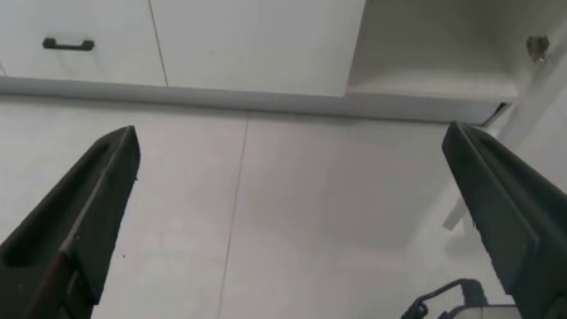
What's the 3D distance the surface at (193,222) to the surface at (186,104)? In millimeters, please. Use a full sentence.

A straight line from the surface at (193,222) to the surface at (186,104) would be 327 millimeters long.

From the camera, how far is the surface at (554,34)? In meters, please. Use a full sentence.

The surface at (554,34) appears at a camera distance of 0.77 meters.

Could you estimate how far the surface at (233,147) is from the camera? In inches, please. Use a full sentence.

From the viewpoint of this photo, the surface at (233,147) is 36 inches away.

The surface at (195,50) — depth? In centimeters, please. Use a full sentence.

The range from the camera to the surface at (195,50) is 80 centimeters.

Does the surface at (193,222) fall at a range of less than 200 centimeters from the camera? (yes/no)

yes

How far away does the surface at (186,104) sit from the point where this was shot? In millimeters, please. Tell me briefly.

The surface at (186,104) is at a depth of 988 millimeters.

